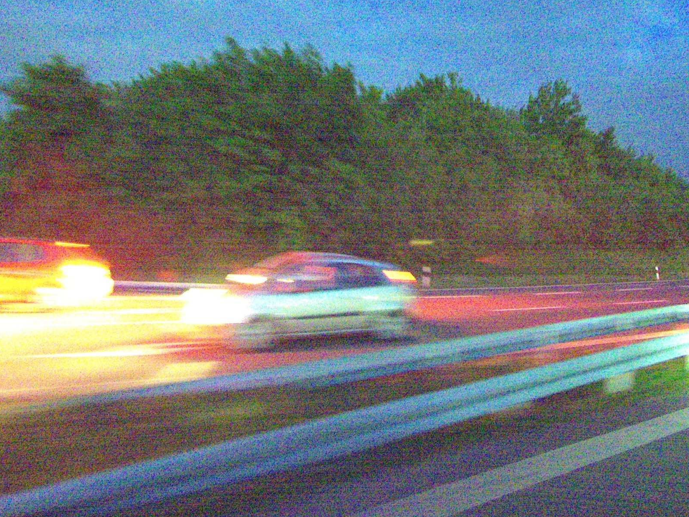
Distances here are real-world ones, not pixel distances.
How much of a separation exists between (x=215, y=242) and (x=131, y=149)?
241 inches

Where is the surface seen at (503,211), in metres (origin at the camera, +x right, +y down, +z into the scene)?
(10.79, -3.05, 28.57)

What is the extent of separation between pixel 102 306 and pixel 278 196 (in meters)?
16.8

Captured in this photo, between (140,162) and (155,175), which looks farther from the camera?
(140,162)

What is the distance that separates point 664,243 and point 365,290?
1770 inches

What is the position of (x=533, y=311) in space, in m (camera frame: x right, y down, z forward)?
(5.45, 1.47, 12.04)

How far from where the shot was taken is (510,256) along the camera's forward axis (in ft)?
98.8

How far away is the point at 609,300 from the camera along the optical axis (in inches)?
610

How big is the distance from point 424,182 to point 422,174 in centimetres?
55

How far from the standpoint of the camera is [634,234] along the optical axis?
122 ft

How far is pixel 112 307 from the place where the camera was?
10.1 meters

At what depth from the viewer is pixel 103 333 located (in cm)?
733

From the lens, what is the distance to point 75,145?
2339cm

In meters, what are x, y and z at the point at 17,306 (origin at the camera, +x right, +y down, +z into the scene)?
(-7.05, 1.00, 9.51)

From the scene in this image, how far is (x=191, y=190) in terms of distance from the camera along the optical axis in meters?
22.3

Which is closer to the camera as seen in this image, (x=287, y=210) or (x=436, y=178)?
(x=287, y=210)

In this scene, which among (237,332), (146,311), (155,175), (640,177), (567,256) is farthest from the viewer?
(640,177)

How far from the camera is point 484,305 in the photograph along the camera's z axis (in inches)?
521

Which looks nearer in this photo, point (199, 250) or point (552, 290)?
point (552, 290)

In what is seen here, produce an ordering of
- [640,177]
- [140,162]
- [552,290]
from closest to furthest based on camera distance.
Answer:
[552,290] → [140,162] → [640,177]

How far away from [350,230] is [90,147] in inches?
604

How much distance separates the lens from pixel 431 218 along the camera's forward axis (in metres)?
25.8

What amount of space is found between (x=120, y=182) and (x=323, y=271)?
61.8ft
